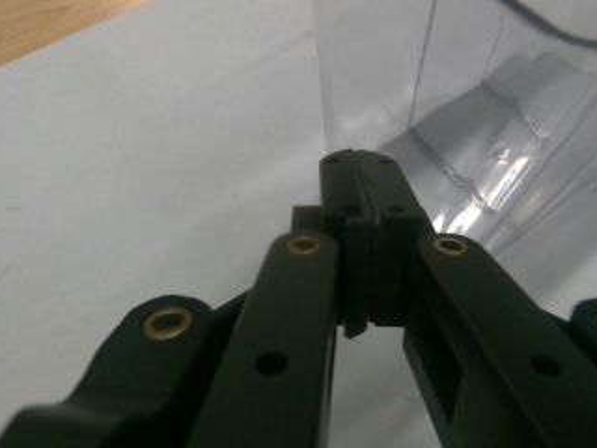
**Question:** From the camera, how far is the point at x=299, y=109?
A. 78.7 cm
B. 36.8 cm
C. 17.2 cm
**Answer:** C

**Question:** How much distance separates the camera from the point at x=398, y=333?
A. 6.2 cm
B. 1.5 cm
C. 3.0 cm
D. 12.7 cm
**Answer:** D

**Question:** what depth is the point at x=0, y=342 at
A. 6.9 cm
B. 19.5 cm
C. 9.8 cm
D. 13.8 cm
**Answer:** D

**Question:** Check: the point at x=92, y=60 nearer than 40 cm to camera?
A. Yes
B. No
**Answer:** A

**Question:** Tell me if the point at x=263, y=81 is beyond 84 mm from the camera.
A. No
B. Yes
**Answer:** B

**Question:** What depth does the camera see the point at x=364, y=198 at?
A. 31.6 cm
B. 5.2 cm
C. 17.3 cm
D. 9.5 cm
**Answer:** D

